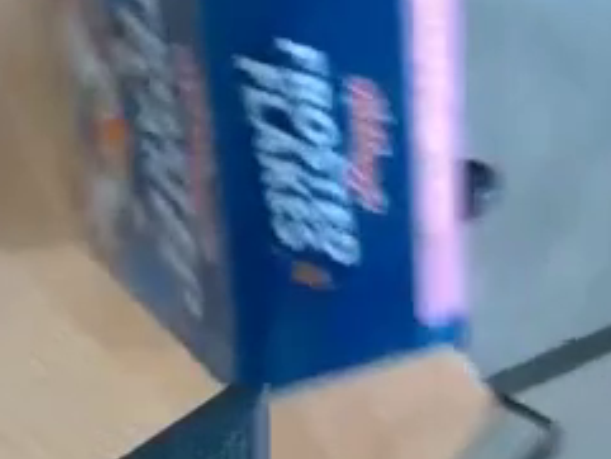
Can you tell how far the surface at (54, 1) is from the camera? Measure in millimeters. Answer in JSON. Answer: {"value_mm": 215}
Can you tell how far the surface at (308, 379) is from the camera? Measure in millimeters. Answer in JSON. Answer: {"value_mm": 131}
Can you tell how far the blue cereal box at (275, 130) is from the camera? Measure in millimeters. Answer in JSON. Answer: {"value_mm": 123}
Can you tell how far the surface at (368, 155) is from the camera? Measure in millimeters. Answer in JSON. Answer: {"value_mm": 125}
